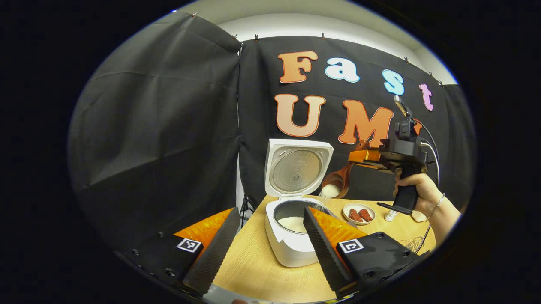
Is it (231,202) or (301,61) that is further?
(231,202)

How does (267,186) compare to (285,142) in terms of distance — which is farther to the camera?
(267,186)

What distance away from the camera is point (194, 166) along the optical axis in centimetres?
61.3

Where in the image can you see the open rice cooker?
[293,230]

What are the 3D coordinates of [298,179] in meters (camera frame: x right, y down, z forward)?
(0.089, 0.099, 0.419)

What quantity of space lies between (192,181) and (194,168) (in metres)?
0.08

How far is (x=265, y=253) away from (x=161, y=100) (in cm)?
74.2

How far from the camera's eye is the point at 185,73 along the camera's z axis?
435mm

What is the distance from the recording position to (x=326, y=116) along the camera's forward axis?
0.71m

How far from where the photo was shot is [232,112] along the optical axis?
82.0 cm

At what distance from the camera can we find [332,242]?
7.1 cm

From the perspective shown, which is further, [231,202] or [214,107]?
[231,202]

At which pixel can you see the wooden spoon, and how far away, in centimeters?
[336,182], 31.3 centimeters

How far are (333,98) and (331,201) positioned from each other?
676 mm

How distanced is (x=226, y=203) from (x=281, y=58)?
1.23 metres

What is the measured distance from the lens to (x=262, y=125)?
87.7 centimetres

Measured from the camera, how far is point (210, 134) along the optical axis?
0.68 meters

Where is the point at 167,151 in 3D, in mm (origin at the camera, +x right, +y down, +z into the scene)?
(-424, -5, 447)

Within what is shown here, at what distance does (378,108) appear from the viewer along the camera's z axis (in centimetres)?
60.0
